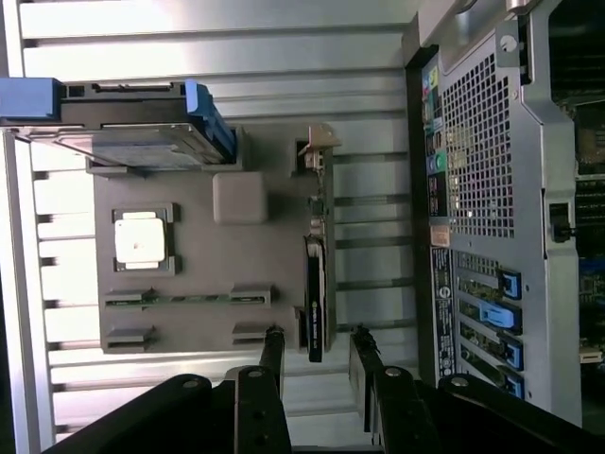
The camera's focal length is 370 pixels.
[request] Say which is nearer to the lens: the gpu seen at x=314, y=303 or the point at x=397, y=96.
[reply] gpu seen at x=314, y=303
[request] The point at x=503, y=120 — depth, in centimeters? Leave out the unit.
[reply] 21.7
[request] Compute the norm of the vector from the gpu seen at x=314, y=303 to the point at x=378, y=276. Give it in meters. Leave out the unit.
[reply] 0.106
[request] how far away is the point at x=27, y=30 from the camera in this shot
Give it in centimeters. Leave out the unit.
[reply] 33.8
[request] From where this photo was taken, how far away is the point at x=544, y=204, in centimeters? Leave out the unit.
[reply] 18.5
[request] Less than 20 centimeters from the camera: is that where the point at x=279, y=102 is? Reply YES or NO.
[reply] NO
